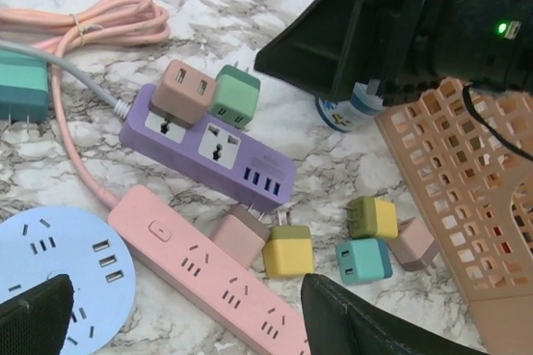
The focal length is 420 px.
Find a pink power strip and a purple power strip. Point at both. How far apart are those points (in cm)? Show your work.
Pink power strip: pixel (171, 245), depth ≈ 32.4 cm
Purple power strip: pixel (207, 150), depth ≈ 35.7 cm
Gap in the image plane ≈ 8.4 cm
Depth gap = 35.7 - 32.4 = 3.3 cm
Total distance = √(gap in the image plane² + depth gap²) = √(8.4² + 3.3²) = 9.0 cm
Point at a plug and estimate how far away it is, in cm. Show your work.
Position in the image: (17, 70)
Opposite edges: (19, 53), (19, 121)
Size in the image = 121 - 53 = 68 px
True size ≈ 5.0 cm
Depth = focal length · true size / size in the image = 420 · 5.0 / 68 = 30.9 cm
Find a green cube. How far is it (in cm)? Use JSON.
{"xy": [232, 107], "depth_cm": 38.6}
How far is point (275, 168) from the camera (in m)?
0.382
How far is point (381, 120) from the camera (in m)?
0.493
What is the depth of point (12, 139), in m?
0.323
